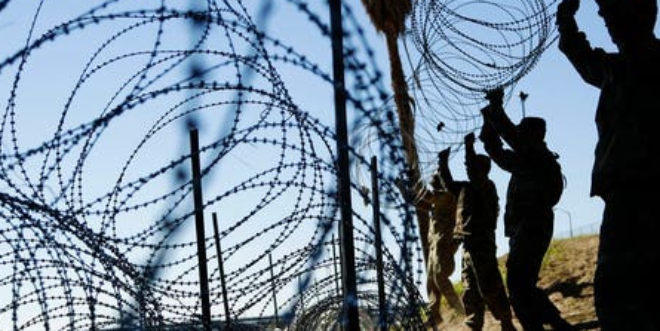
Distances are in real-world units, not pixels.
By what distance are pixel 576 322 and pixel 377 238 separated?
228 inches

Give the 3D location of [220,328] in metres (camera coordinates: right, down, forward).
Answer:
(-0.64, 0.95, 7.28)

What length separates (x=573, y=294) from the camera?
14.9m

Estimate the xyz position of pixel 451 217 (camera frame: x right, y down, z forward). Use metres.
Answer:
(1.48, 0.63, 15.20)

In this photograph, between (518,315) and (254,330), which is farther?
(518,315)

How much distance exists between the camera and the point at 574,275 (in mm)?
16107

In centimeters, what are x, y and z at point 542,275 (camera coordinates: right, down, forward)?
(281, 145, 1656)

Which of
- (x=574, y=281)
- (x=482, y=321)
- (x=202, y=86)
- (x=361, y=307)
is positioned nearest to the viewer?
(x=202, y=86)

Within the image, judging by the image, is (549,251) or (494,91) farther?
(549,251)

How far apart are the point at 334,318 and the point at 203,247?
149 centimetres

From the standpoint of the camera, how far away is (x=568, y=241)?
1920 centimetres

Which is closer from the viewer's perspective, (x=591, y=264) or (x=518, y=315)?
(x=518, y=315)

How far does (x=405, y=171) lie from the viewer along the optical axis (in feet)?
22.8

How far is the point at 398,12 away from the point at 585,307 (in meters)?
7.43

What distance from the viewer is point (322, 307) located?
9.00 meters

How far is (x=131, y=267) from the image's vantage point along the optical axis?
687 cm

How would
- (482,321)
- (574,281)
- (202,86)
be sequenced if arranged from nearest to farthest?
(202,86) < (482,321) < (574,281)

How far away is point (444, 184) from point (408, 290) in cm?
597

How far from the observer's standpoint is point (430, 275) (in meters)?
15.8

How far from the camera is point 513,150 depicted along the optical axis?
10.2 metres

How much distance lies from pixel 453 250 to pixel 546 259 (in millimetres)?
2666

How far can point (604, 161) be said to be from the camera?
22.9 feet

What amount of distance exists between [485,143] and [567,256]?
758 centimetres
